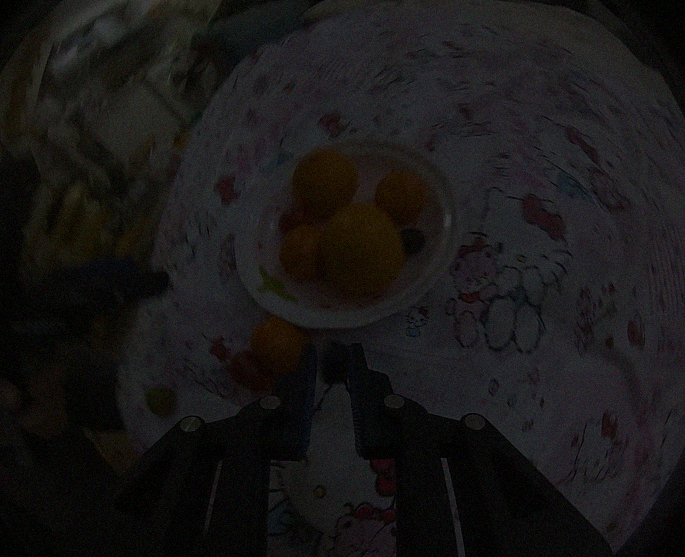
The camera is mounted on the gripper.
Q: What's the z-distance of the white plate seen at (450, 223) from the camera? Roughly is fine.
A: 183 mm
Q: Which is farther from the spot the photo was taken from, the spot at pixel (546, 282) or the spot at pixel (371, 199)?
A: the spot at pixel (371, 199)
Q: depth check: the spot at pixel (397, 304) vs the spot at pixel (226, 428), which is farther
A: the spot at pixel (397, 304)
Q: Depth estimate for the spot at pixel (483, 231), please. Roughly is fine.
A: 178 mm
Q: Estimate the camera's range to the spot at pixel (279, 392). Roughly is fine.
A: 83 mm
